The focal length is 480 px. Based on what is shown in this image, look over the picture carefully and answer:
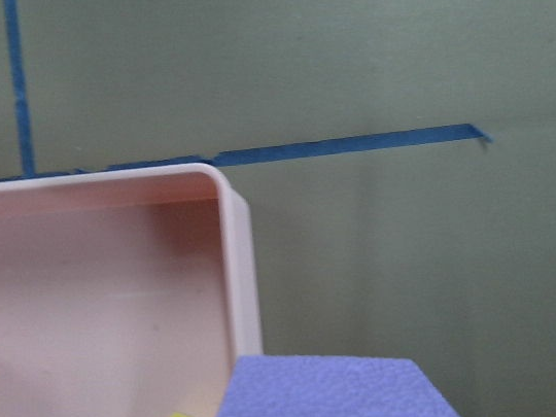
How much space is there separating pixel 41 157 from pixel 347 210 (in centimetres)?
22.0

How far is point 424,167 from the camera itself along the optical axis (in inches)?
12.32

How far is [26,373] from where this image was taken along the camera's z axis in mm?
340

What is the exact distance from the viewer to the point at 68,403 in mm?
336

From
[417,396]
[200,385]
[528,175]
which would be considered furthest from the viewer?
[200,385]

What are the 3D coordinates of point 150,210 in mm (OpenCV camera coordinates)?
(-88, 1, 331)

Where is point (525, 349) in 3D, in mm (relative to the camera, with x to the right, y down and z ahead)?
(160, 91, 304)

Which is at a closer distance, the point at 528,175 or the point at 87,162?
the point at 528,175

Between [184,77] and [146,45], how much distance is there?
36mm

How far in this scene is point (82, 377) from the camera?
0.34 metres

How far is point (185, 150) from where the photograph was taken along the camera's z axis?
13.05 inches

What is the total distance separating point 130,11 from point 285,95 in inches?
4.96

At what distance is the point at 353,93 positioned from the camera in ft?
1.05

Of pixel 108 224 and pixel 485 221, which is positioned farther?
pixel 108 224

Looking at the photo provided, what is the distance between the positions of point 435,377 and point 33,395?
10.99 inches

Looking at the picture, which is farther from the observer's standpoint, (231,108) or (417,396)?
(231,108)

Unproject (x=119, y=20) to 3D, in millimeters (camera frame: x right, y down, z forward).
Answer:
(-111, -133, 339)

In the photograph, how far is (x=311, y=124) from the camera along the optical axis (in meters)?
0.32

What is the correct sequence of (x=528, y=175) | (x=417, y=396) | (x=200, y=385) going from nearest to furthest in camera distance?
(x=417, y=396) < (x=528, y=175) < (x=200, y=385)

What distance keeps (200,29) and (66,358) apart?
9.80 inches

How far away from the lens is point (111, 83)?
0.34m

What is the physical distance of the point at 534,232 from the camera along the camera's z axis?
30.4 cm

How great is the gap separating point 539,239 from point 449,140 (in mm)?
86
